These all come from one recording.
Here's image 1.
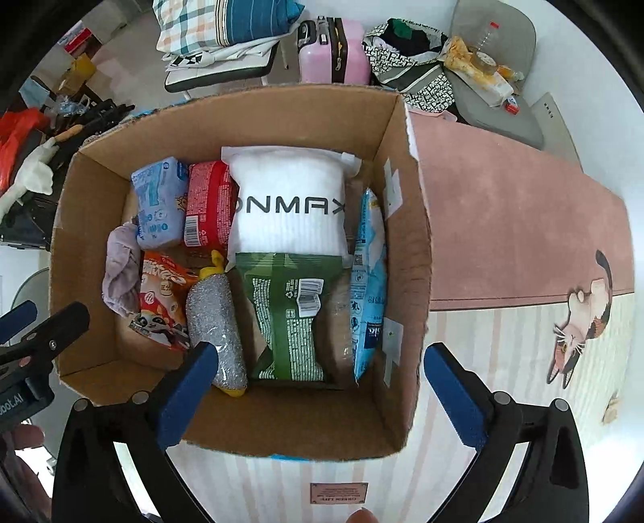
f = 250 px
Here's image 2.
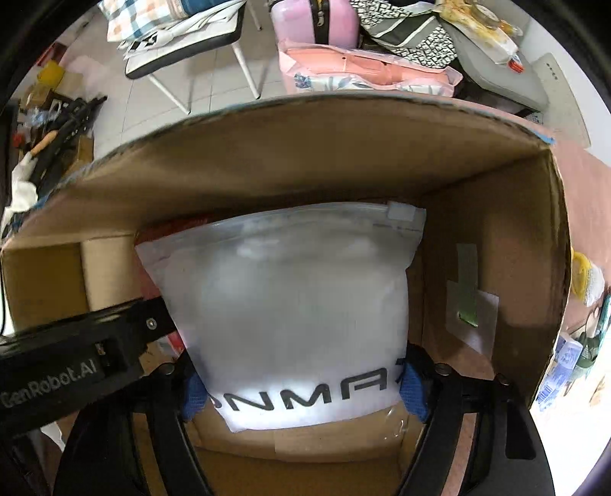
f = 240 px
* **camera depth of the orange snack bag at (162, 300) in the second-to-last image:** 19cm
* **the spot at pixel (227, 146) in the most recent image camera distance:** 5cm
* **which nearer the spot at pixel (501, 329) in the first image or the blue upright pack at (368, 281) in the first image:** the blue upright pack at (368, 281) in the first image
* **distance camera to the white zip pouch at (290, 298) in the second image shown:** 9cm
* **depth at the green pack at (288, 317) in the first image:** 17cm
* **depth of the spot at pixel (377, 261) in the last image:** 9cm
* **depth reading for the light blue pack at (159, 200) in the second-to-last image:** 20cm
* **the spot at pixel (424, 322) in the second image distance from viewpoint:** 14cm
